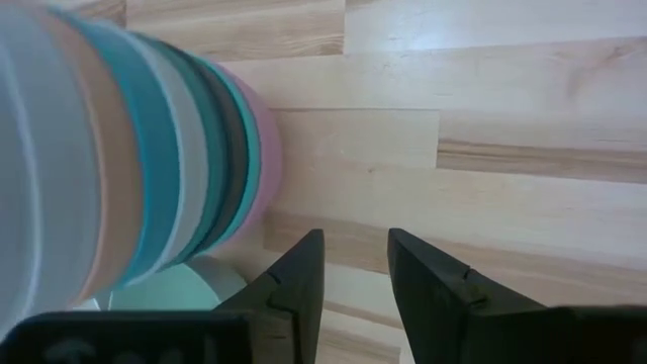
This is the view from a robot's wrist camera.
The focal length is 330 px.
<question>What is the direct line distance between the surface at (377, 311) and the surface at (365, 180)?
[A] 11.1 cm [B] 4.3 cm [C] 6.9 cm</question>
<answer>A</answer>
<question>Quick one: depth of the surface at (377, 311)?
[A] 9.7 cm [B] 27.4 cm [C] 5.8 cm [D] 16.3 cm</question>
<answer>B</answer>
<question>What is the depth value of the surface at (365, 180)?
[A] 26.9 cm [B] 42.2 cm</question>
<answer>A</answer>
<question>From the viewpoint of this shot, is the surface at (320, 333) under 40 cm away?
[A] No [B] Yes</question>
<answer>B</answer>
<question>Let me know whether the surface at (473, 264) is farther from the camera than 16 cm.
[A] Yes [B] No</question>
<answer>A</answer>
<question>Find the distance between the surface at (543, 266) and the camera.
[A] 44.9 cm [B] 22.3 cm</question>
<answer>B</answer>
